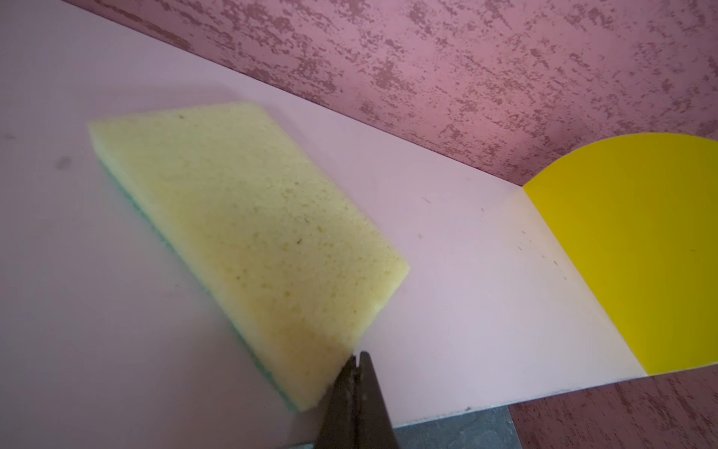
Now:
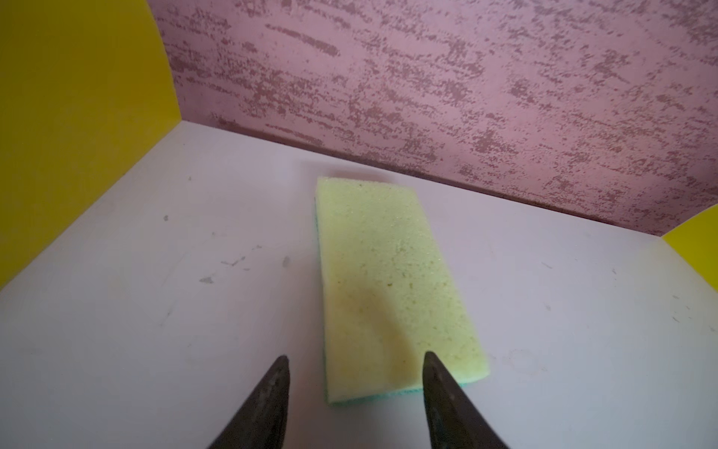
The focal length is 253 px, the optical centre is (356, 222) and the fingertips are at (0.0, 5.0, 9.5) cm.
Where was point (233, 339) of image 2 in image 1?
out of view
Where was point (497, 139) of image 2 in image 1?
[397, 74]
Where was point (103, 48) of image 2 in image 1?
out of view
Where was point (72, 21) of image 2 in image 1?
out of view
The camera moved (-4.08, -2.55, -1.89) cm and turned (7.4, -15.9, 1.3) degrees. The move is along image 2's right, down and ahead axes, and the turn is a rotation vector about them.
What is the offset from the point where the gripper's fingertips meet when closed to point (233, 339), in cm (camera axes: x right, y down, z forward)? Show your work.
In image 1: out of view, so can't triangulate
Depth ≈ 11.1 cm
Right of the camera ≈ -5.4 cm
Down from the camera ≈ 4.8 cm
From the fingertips = (right, down, depth) - fingertips = (-5.4, 4.8, 11.1) - (0.0, 5.0, 9.5) = (-5.4, -0.2, 1.6) cm
Between the fingers? no
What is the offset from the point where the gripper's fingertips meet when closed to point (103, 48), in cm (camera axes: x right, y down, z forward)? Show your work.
In image 1: out of view, so can't triangulate
Depth ≈ 12.7 cm
Right of the camera ≈ -12.8 cm
Down from the camera ≈ -8.2 cm
From the fingertips = (right, down, depth) - fingertips = (-12.8, -8.2, 12.7) - (0.0, 5.0, 9.5) = (-12.8, -13.2, 3.2) cm
Between the fingers? no
